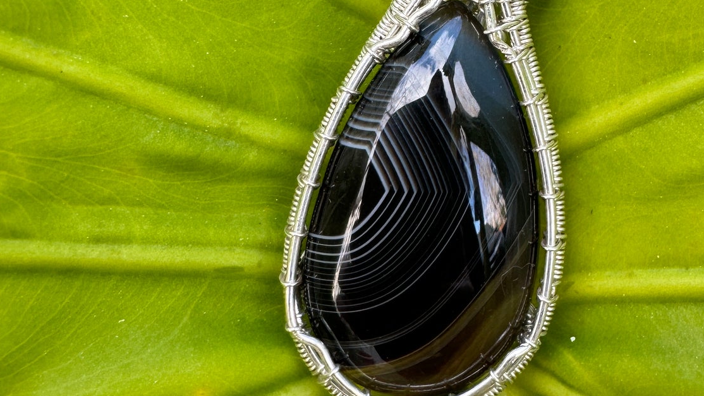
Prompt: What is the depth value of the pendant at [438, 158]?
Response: around 4.3 inches

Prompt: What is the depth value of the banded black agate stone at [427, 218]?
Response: around 4.3 inches

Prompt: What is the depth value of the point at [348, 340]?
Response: around 4.4 inches

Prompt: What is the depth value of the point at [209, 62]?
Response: around 4.2 inches

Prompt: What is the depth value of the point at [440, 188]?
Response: around 4.3 inches

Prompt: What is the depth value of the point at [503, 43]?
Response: around 4.3 inches

